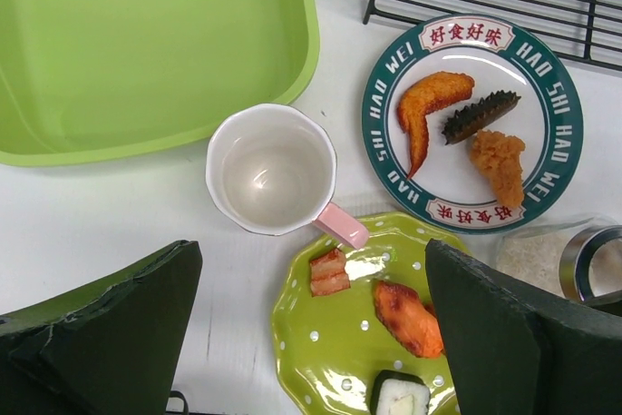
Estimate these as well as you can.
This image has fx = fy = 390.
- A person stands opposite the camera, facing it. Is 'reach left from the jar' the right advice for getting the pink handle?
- No
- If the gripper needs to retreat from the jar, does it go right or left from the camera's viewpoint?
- Left
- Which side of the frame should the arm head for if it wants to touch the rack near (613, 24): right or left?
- Right
